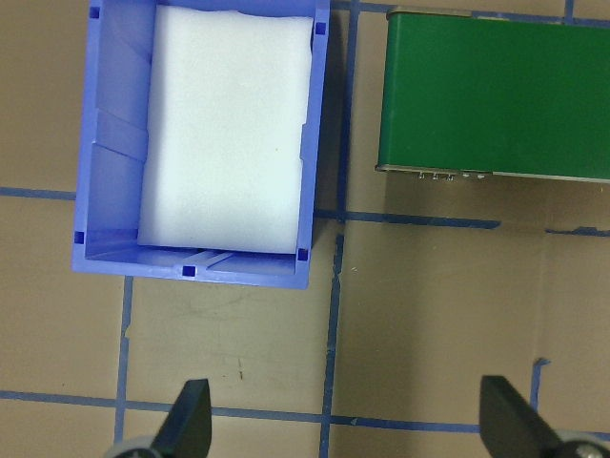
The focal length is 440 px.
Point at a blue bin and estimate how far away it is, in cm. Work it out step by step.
Position in the image: (121, 24)
Opposite edges: (82, 128), (317, 144)
Size in pixels = sqrt((317 - 82)^2 + (144 - 128)^2) = 236 px
Actual size: about 20.0 cm
Distance = focal length * actual size / size in pixels = 440 * 20.0 / 236 = 37.3 cm
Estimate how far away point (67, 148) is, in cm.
51.2
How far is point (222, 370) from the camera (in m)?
0.516
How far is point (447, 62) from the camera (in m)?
0.435
